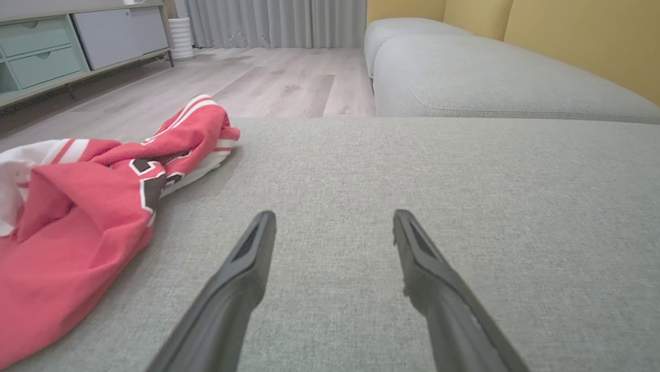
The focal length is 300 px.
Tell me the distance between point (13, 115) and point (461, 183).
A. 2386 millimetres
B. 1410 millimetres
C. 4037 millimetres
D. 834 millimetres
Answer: A. 2386 millimetres
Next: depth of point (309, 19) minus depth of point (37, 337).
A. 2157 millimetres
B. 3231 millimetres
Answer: B. 3231 millimetres
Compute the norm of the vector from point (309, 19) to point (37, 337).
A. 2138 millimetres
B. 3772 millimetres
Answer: B. 3772 millimetres
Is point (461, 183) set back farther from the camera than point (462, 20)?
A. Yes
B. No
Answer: B. No
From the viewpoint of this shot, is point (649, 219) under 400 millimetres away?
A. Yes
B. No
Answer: A. Yes
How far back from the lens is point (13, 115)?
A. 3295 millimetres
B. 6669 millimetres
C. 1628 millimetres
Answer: C. 1628 millimetres
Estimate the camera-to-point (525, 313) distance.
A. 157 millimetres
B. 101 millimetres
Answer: A. 157 millimetres
